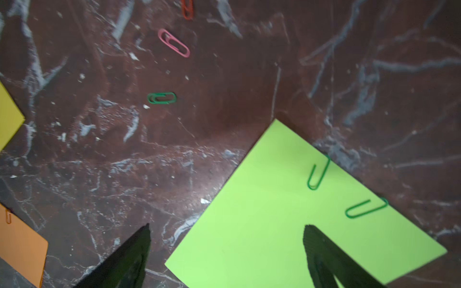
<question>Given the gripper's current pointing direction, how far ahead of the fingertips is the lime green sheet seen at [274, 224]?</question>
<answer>3.8 cm.</answer>
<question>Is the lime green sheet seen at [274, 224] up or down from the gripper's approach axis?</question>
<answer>Down.</answer>
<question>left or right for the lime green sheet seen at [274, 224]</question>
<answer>Right.</answer>
